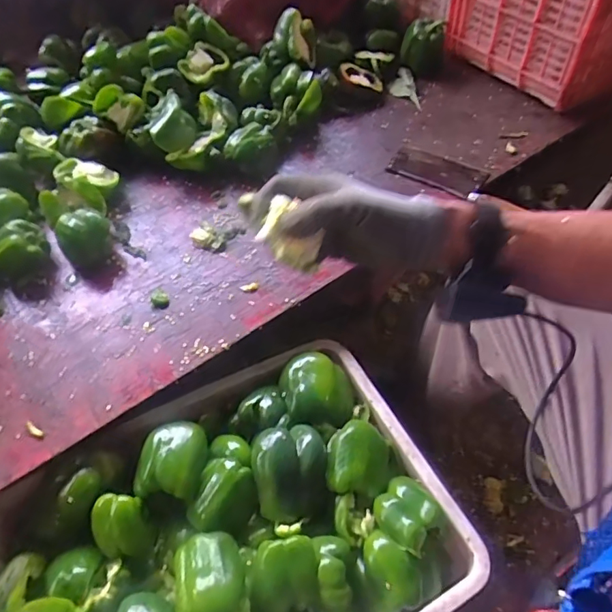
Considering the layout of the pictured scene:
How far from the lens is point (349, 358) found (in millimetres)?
720

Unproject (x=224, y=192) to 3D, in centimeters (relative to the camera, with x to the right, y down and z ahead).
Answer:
(-13.4, -18.7, 84.4)

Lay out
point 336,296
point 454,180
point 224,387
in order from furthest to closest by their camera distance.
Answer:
point 336,296
point 454,180
point 224,387

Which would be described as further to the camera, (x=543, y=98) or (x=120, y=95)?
(x=543, y=98)

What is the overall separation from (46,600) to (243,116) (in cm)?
75.2

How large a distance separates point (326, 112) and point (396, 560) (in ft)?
2.40

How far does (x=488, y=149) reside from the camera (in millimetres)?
892

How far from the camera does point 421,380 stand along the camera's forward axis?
0.96 m

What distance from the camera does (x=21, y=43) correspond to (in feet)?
3.94

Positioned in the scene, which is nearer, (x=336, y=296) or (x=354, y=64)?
(x=354, y=64)

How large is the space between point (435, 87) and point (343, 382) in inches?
25.07

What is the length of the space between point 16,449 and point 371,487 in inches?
16.06

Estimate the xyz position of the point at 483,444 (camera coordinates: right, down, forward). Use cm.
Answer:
(33.1, 25.7, 95.0)

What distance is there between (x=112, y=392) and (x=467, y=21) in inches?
35.96

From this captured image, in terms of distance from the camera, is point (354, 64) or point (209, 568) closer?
point (209, 568)

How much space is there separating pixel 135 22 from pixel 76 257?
710 millimetres

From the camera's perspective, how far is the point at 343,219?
0.40m

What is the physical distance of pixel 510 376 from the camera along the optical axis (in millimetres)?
587

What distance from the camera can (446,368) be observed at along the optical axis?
2.302ft

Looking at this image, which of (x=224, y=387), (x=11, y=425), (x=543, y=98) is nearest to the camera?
(x=11, y=425)

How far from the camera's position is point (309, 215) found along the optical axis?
39.1 cm

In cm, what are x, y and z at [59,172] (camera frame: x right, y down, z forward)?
(-37.9, -20.6, 79.0)

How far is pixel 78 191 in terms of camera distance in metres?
0.78
